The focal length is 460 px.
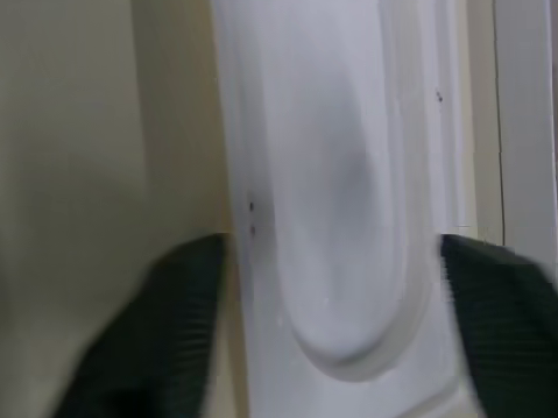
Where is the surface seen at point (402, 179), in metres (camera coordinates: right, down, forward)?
(0.039, -0.009, 0.145)

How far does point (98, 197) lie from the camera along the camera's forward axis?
0.296 feet

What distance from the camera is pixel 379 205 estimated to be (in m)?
0.14

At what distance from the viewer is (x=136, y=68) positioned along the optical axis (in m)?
0.09

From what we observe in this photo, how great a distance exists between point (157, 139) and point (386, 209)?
0.07 m

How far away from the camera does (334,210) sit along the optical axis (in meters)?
0.13

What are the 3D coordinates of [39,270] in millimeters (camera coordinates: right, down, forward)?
(-44, 11, 84)

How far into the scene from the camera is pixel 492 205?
181 millimetres

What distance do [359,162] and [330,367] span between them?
58 mm

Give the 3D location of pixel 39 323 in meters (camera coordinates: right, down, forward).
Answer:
(-0.044, 0.021, 0.084)

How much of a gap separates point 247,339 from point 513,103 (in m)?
0.15

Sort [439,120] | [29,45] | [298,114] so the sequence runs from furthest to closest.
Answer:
1. [439,120]
2. [298,114]
3. [29,45]

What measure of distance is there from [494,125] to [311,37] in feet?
0.32

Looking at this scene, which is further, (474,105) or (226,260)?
(474,105)

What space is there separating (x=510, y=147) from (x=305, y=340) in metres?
0.12

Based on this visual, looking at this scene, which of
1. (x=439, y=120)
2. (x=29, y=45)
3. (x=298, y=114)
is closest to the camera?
(x=29, y=45)

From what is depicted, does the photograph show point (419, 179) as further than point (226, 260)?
Yes

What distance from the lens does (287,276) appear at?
4.45 inches

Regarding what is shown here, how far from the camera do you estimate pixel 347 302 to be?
128mm

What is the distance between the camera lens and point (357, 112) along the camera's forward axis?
0.432ft

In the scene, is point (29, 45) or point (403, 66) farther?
point (403, 66)

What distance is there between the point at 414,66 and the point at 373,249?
2.42 inches

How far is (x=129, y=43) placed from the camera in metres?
0.09
